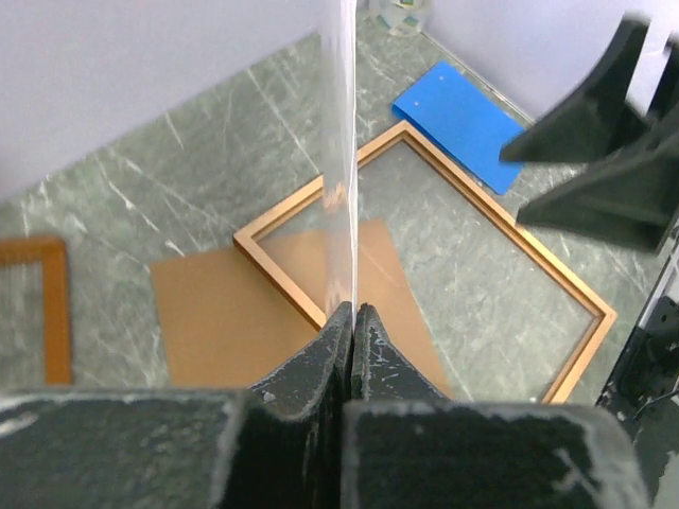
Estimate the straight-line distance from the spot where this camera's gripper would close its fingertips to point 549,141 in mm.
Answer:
242

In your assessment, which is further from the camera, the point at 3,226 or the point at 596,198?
the point at 3,226

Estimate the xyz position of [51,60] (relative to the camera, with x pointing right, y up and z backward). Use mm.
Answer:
(-291, 196, -487)

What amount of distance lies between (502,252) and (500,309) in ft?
0.30

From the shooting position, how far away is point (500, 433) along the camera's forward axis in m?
0.03

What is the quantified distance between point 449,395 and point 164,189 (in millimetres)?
444

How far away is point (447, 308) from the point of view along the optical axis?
0.61m

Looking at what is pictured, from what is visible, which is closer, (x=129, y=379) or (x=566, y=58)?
(x=129, y=379)

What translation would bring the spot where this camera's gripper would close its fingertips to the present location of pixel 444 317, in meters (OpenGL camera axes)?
(0.133, -0.066, -0.450)

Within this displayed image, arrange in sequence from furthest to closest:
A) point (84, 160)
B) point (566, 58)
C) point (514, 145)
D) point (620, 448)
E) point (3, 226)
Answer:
1. point (566, 58)
2. point (84, 160)
3. point (3, 226)
4. point (514, 145)
5. point (620, 448)

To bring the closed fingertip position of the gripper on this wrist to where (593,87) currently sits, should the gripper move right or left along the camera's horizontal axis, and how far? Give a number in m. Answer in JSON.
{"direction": "right", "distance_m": 0.163}

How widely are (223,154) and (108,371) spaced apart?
12.26 inches

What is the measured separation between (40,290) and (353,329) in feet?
1.71

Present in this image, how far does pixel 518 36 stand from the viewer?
0.78m

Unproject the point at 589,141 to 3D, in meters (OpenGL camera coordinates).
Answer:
(0.179, 0.081, -0.313)

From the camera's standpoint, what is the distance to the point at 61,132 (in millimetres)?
558

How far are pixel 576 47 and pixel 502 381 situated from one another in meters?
0.56

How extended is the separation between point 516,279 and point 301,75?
0.46 m

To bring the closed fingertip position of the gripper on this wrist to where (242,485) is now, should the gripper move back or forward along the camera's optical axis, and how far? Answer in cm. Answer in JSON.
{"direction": "back", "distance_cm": 11.3}

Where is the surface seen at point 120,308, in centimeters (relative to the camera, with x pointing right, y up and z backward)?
(-24.3, -6.0, -53.1)

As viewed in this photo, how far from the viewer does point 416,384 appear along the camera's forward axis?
0.268ft

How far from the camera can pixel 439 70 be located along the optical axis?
0.79 m

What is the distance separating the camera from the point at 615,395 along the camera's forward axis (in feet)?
1.94

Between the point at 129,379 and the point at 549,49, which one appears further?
the point at 549,49

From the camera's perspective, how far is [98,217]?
1.881 ft

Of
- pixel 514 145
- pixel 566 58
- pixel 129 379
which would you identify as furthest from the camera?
pixel 566 58

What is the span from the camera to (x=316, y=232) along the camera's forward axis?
61.6cm
